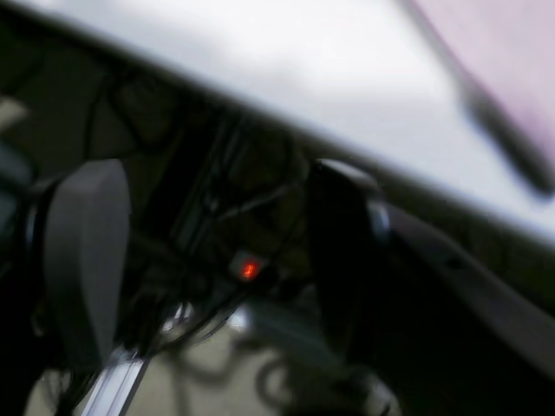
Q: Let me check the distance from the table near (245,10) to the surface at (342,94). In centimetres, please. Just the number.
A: 4.9
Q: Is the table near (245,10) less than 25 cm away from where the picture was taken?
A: yes
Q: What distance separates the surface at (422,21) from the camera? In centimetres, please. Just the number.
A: 18.5
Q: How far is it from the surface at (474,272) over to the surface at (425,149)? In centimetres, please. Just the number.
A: 11.7
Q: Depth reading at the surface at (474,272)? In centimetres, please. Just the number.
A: 7.6
